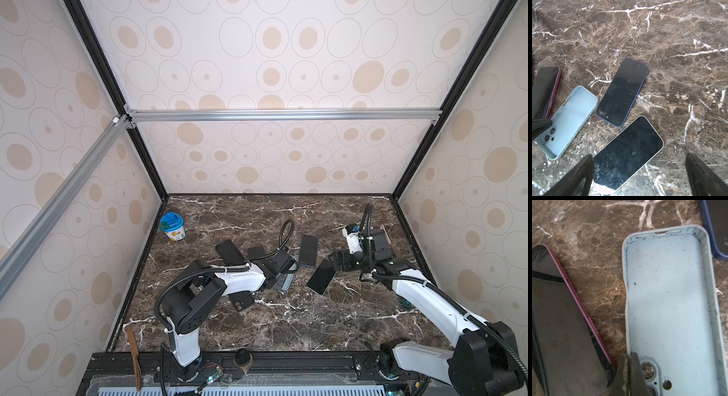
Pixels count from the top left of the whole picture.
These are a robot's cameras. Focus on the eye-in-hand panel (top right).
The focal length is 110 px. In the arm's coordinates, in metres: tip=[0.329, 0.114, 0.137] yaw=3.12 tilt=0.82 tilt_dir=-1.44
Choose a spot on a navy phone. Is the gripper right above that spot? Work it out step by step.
Navy phone: pixel (622, 91)
Going straight down, the gripper lands at: (650, 148)
Error right in the picture ≈ -0.056 m
Error up in the picture ≈ 0.110 m
Picture right, in the arm's axes = (cos(yaw), sin(yaw)) = (cos(3.12), sin(3.12)) = (-1.000, 0.022)
Picture up, in the arm's axes = (-sin(yaw), cos(yaw)) = (-0.022, -1.000)
Move = error right × picture right + error up × picture up = -0.056 × (-1.000, 0.022) + 0.110 × (-0.022, -1.000) = (0.054, -0.111) m
Goal = tip + move = (0.329, 0.114) + (0.054, -0.111) = (0.383, 0.003) m
Distance to move = √(0.054² + (-0.111)²) = 0.123 m
Lined up (within 0.02 m)? 0.123 ≥ 0.02, so no
